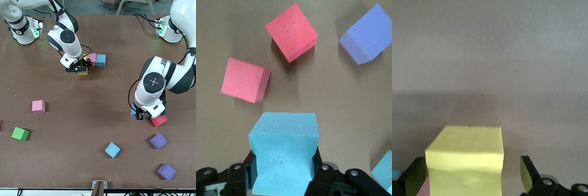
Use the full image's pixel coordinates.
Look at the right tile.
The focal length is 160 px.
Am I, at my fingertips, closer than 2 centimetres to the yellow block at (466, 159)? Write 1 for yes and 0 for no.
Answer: 0
